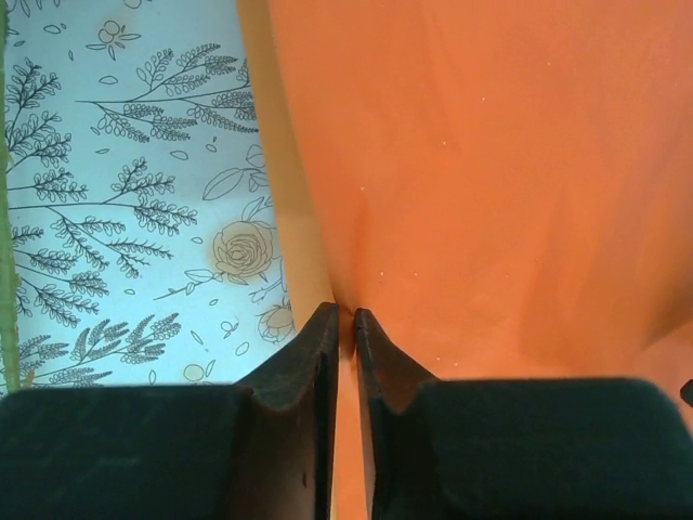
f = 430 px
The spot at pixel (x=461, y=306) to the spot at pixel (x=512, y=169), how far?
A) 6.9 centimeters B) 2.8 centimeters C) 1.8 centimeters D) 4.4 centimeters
A
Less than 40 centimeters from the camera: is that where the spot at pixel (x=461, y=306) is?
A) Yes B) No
A
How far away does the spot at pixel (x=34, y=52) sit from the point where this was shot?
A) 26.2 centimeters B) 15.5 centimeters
B
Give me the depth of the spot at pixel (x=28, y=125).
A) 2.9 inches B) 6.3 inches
B
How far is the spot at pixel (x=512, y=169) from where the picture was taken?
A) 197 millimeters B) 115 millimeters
A
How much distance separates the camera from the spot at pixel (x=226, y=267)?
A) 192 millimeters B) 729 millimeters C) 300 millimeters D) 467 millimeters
A
